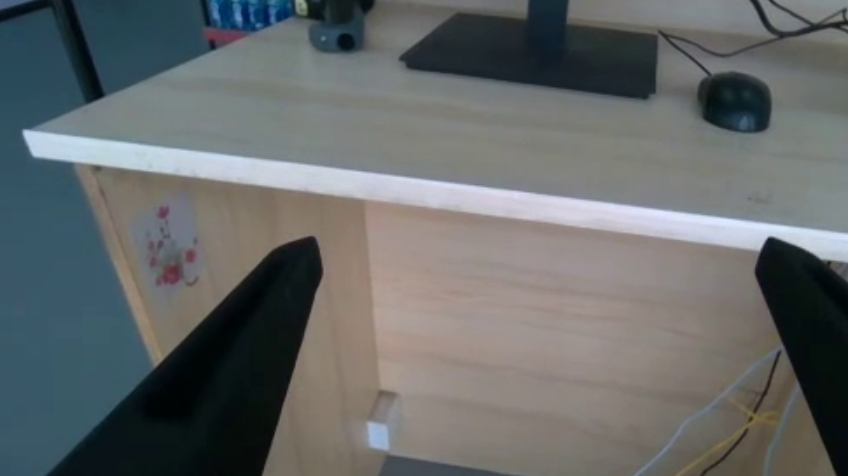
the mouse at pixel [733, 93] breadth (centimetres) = 5.0
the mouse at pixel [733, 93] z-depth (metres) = 0.430
